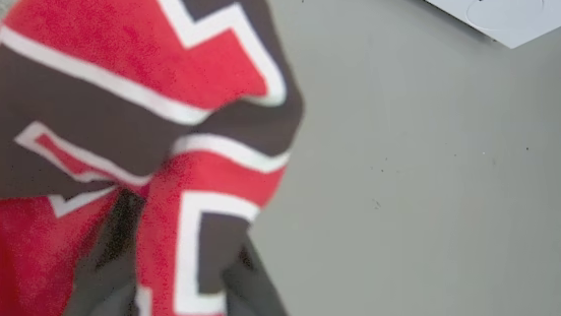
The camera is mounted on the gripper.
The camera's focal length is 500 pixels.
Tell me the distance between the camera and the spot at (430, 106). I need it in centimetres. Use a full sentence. The scene depth at the spot at (430, 106) is 81.5 centimeters.
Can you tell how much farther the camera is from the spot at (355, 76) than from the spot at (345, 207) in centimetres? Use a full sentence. With the spot at (345, 207) set to zero depth, the spot at (355, 76) sits at 11.6 centimeters.
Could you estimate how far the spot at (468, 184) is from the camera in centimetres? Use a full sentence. Along the camera's viewing axis, the spot at (468, 184) is 79.2 centimeters out.
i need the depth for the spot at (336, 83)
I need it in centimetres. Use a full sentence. The distance from the camera to the spot at (336, 83) is 75.4 centimeters.
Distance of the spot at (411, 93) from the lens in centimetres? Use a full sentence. The distance from the camera to the spot at (411, 93) is 80.3 centimeters.
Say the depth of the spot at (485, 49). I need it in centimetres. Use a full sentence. In camera coordinates, the spot at (485, 49) has a depth of 98.4 centimeters.
